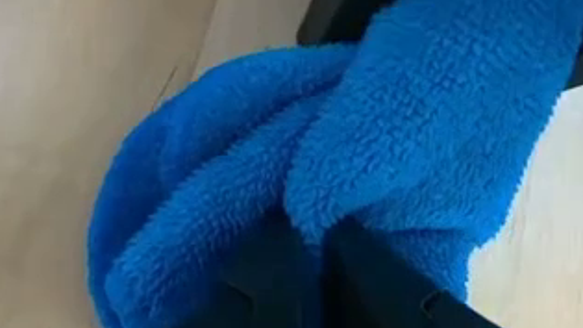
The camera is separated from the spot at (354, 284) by eight centimetres.
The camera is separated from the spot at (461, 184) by eleven centimetres.
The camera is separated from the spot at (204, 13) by eleven centimetres.
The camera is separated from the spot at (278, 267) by eight centimetres.
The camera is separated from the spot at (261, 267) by eight centimetres.
